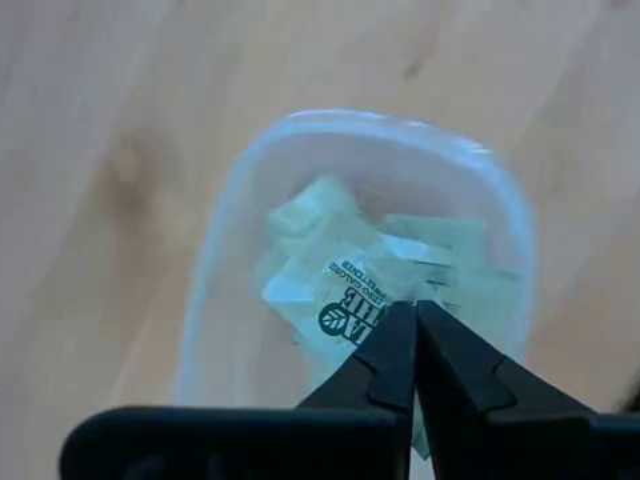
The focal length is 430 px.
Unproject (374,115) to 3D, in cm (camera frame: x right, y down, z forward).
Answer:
(2.1, -4.8, 16.5)

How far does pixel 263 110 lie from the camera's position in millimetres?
171

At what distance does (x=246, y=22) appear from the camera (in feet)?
0.55

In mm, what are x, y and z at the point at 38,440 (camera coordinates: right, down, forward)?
(-128, 92, 206)

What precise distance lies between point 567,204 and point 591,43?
60 mm

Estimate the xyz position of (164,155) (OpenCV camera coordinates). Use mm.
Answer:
(-62, -34, 179)

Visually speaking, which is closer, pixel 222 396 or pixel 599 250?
pixel 599 250

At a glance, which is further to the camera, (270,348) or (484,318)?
(270,348)

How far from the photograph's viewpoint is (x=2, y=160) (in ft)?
0.62

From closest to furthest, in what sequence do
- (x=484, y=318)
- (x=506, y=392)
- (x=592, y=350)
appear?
(x=506, y=392)
(x=484, y=318)
(x=592, y=350)

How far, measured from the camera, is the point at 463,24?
15.6cm

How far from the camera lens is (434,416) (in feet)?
0.27

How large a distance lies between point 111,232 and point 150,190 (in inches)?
0.99

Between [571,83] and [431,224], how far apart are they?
7.6cm

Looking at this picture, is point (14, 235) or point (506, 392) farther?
point (14, 235)

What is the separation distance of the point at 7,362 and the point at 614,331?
0.26 m

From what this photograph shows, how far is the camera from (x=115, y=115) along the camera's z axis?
180 millimetres

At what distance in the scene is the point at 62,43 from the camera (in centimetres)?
18.0

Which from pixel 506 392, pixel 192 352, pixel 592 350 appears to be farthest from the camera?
pixel 192 352

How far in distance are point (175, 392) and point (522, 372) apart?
0.540 feet

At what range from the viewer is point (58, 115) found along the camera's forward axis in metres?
0.18

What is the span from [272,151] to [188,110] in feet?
0.12

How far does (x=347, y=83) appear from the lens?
16.5 centimetres
